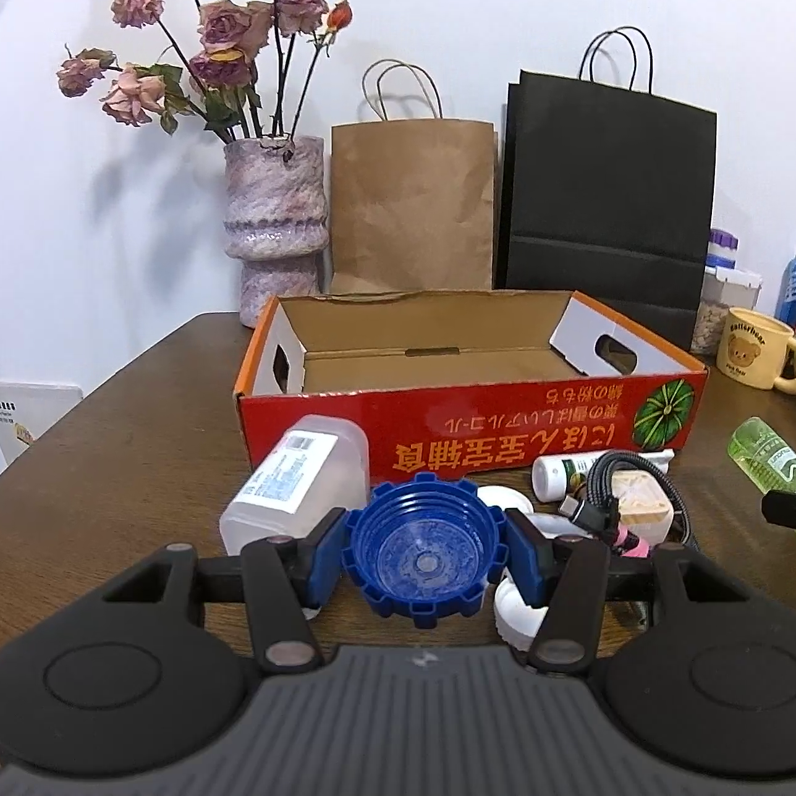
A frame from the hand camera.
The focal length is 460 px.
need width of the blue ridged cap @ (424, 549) I'd put it at 4.7 cm.
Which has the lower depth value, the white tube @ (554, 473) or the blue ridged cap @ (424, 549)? The blue ridged cap is the nearer one.
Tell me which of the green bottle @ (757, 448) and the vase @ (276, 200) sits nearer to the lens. The green bottle, I think.
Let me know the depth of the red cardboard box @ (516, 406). I'd say 27.7 cm.
